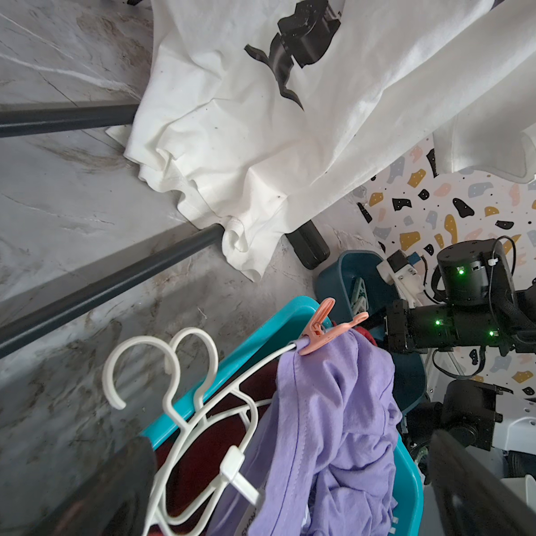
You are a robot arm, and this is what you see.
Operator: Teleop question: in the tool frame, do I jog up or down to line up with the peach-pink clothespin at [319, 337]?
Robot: down
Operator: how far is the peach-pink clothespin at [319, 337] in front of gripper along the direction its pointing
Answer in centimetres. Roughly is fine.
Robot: 15 cm
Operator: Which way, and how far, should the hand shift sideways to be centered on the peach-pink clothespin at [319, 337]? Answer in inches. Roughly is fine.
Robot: right 1 in
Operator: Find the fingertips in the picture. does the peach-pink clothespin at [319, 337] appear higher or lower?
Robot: higher
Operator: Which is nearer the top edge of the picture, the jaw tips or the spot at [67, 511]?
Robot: the jaw tips
